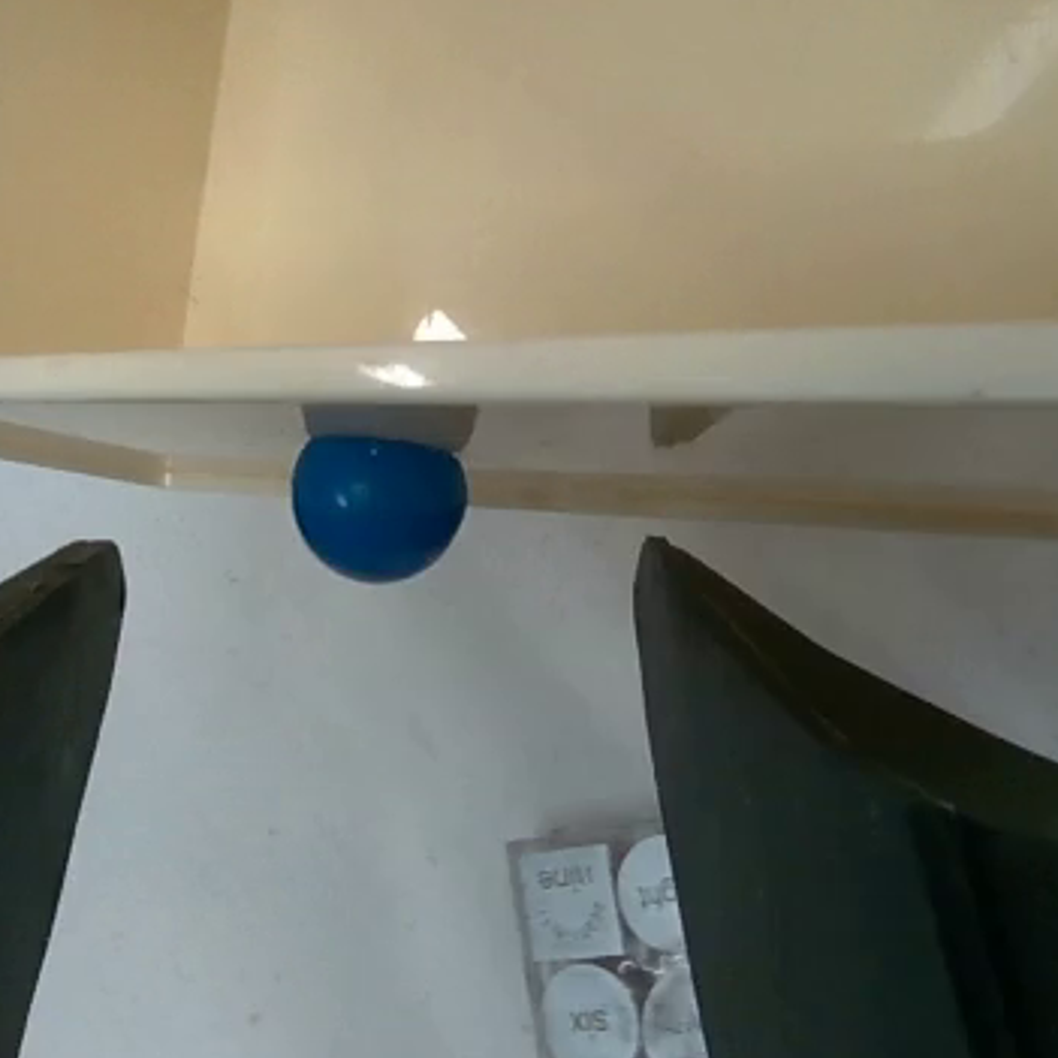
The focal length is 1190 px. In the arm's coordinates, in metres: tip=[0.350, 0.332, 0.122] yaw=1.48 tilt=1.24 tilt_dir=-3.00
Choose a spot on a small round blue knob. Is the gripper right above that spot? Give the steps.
Small round blue knob: at (381, 504)
Spot straight below the gripper: (680, 648)
Error right in the image ≈ 0.017 m, ignoring height (the point only appears left of the landing spot because of the viewpoint)
Error up in the image ≈ 0.002 m
Image right, in the arm's axes = (cos(yaw), sin(yaw)) = (cos(1.48), sin(1.48)) = (0.091, 0.996)
Image up, in the arm's axes = (-sin(yaw), cos(yaw)) = (-0.996, 0.091)
Move = error right × image right + error up × image up = 0.017 × (0.091, 0.996) + 0.002 × (-0.996, 0.091) = (0.000, 0.017) m
Goal = tip + move = (0.350, 0.332) + (0.000, 0.017) = (0.350, 0.349) m
Distance to move = √(0.000² + 0.017²) = 0.017 m
Lined up (within 0.02 m)? 0.017 < 0.02, so yes
